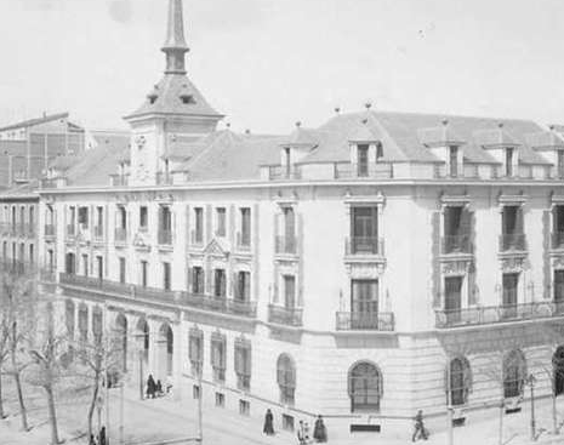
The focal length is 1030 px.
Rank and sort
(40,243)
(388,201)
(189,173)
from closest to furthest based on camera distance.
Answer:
(388,201), (189,173), (40,243)

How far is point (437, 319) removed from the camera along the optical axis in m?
40.4

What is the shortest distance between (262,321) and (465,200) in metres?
9.98

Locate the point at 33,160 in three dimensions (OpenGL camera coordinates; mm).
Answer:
(-18115, 4504, -75408)

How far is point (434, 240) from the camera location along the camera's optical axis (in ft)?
133

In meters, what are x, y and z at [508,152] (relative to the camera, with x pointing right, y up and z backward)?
(9.71, 3.01, -43.74)

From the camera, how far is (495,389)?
42.3 meters

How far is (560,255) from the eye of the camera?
45195 millimetres

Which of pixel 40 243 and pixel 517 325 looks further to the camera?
pixel 40 243

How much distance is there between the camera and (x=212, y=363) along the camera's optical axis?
47326 mm

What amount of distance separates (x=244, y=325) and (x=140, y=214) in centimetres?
1256

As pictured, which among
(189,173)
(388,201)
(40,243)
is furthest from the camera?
(40,243)

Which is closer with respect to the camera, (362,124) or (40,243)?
(362,124)

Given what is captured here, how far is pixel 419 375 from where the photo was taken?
1568 inches

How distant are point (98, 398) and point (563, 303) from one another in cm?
2034

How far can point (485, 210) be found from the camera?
42.3 m

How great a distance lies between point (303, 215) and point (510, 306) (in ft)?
31.3

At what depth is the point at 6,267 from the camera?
6074cm

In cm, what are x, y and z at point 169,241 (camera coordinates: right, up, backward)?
(-568, -98, -5188)

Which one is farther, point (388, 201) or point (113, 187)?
point (113, 187)

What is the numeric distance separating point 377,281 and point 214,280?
10.3m

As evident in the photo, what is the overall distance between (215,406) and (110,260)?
14301mm

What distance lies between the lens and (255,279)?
146 ft
